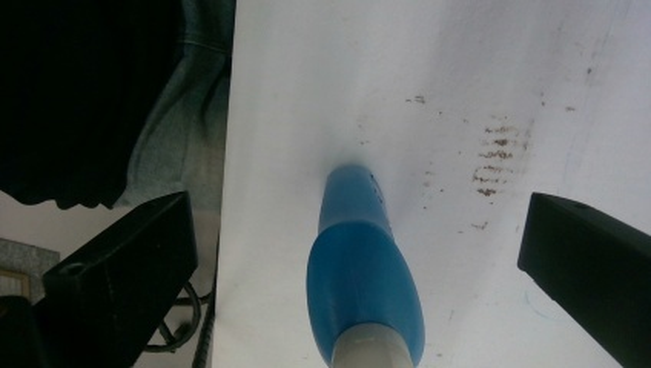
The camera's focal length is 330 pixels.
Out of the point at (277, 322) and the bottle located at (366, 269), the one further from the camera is the point at (277, 322).
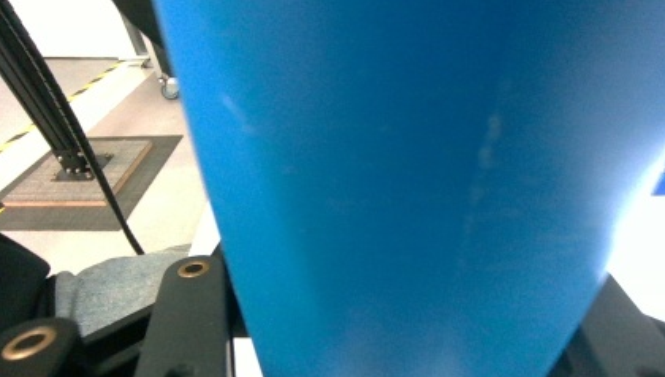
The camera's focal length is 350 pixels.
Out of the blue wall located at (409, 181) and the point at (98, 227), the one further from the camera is the point at (98, 227).
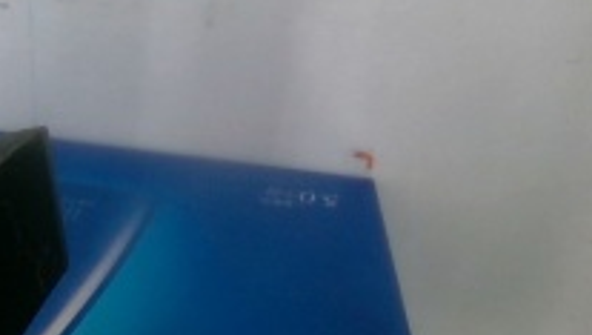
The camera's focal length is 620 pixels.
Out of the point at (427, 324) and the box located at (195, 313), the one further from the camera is the point at (427, 324).
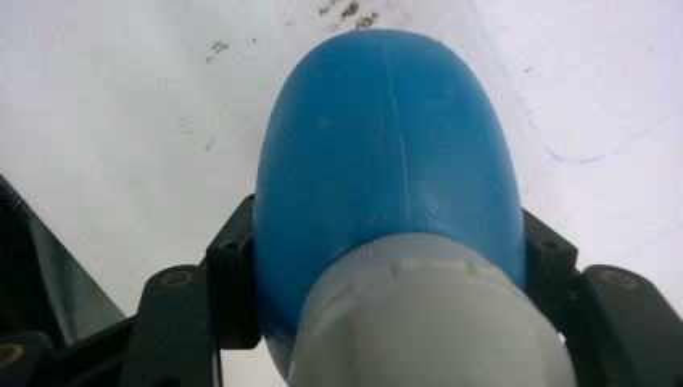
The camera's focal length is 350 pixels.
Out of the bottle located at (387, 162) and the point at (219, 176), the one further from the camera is the point at (219, 176).
